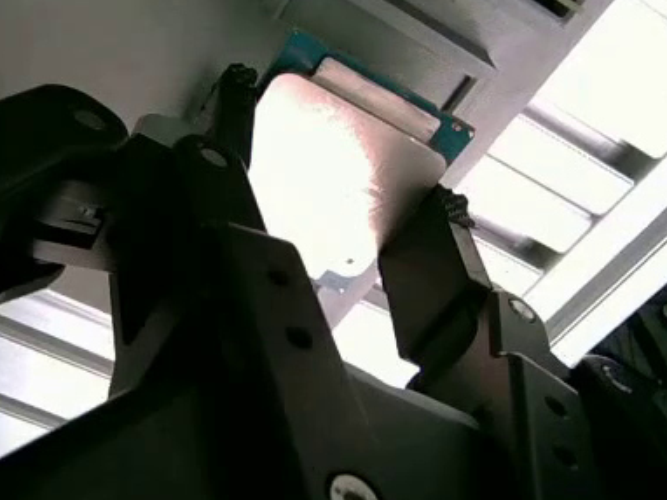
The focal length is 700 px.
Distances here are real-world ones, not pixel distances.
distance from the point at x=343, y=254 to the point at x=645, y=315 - 127 centimeters
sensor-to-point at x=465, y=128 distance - 14 centimeters
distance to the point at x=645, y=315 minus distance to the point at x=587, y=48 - 111 centimeters
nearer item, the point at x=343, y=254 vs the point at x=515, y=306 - the point at x=515, y=306
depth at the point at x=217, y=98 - 13 centimeters
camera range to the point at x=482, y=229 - 22 centimeters
